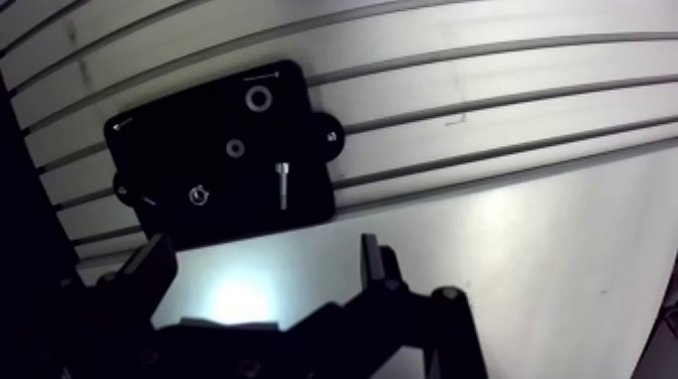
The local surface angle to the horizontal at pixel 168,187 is 2°.
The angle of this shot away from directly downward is 21°.
